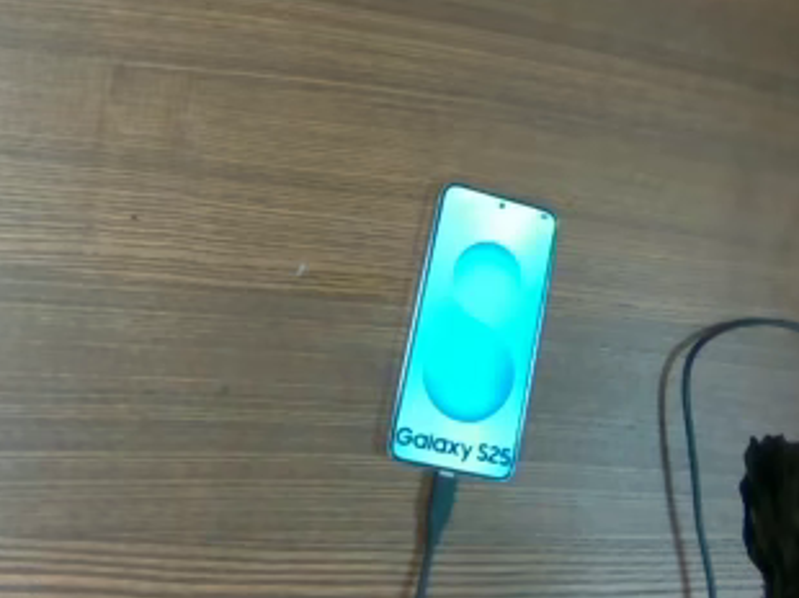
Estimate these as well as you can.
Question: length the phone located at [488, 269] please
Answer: Probably 14.4 centimeters.

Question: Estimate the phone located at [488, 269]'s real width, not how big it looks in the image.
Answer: Something like 7.0 centimeters.

